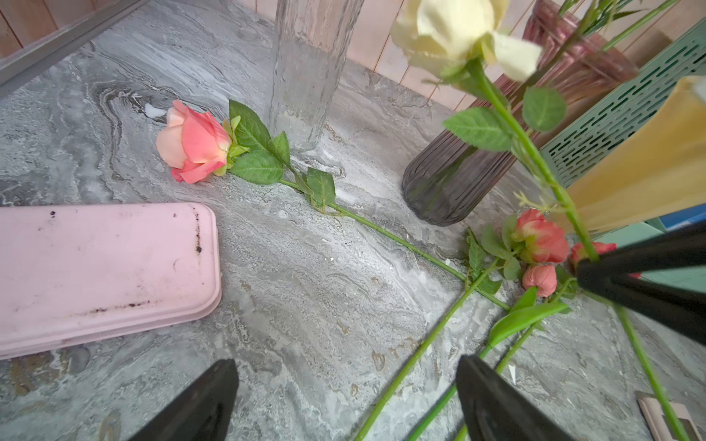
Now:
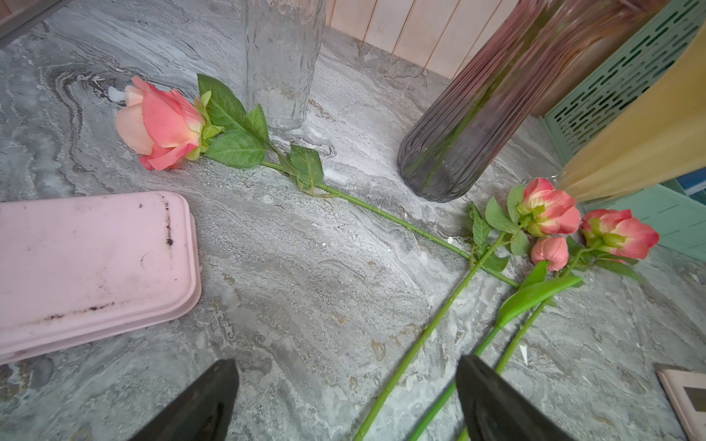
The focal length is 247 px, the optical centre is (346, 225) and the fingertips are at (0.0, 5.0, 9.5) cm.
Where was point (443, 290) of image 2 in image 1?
[440, 308]
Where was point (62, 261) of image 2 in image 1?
[106, 261]
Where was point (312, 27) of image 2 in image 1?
[334, 67]
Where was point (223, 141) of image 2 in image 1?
[247, 160]
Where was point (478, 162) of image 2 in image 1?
[476, 190]
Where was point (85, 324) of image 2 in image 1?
[123, 319]
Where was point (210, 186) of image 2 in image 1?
[232, 199]
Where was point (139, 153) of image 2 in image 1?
[171, 165]
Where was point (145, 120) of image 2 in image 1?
[183, 139]
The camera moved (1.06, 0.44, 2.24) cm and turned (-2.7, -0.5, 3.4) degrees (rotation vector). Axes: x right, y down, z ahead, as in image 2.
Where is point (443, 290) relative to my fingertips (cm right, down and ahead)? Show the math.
Match in image 1: (440, 308)
Lens distortion: small
With the camera's turn undone = (440, 308) rotated by (2.7, 0.5, -3.4) degrees = (446, 290)
Shift in x = 446 − 443 = 3 px, too small to triangulate
Depth by eye ≈ 26.2 cm
Right of the camera ≈ 10.3 cm
Down from the camera ≈ 6.4 cm
From the fingertips = (right, down, depth) − fingertips = (10.3, 6.4, 26.2) − (0.0, 5.0, 9.5) = (10.3, 1.4, 16.7) cm
If I closed now, would that point be between the fingertips? no
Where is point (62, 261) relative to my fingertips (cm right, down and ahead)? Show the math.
Match in image 1: (106, 261)
Lens distortion: small
With the camera's turn undone = (106, 261) rotated by (2.7, 0.5, -3.4) degrees = (114, 263)
Shift in x = 114 − 62 = 52 px
Pixels from centre = 114 − 346 = -232 px
Depth = (focal length × move right − pixels from centre × move ahead) ÷ shift = (247 × 1.06 − (-232) × 2.24) ÷ 52 = (261.82 − (-519.68)) ÷ 52 = 781.5 ÷ 52 = 15.0 cm
Right of the camera = (x − centre x) × depth ÷ focal length = (62 − 346) × 15.0 ÷ 247 = -17.2 cm
Down from the camera = (y − centre y) × depth ÷ focal length = (261 − 225) × 15.0 ÷ 247 = 2.2 cm
From the fingertips = (right, down, depth) − fingertips = (-17.2, 2.2, 15.0) − (0.0, 5.0, 9.5) = (-17.2, -2.8, 5.5) cm
If I closed now, would that point be between the fingertips? no
